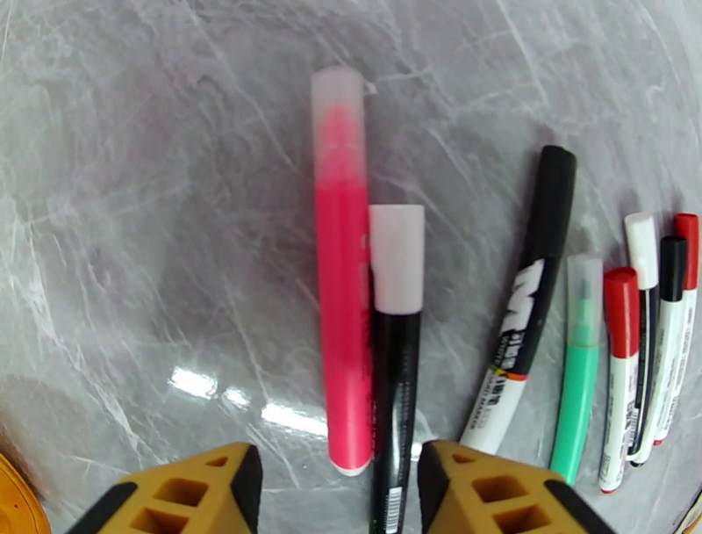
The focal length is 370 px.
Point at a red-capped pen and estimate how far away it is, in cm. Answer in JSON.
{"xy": [620, 386], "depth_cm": 12.7}
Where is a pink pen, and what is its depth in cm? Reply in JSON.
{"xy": [343, 298], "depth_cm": 10.6}
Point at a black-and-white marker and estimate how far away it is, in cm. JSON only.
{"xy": [526, 316], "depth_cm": 11.2}
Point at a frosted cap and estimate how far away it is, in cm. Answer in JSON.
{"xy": [336, 106], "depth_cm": 10.2}
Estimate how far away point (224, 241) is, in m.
0.113
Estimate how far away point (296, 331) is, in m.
0.121
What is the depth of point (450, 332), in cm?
12.5
